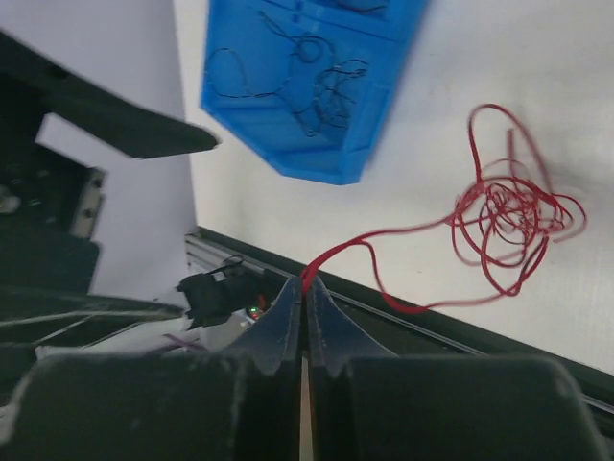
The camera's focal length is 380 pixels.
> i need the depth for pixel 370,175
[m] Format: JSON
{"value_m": 0.448}
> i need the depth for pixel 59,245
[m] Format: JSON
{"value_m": 0.202}
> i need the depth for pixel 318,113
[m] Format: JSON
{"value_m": 0.488}
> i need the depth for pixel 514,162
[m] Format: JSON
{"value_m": 0.323}
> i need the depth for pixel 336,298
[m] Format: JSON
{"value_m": 0.539}
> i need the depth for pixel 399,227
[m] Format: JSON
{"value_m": 0.431}
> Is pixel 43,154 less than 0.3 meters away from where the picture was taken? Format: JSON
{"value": true}
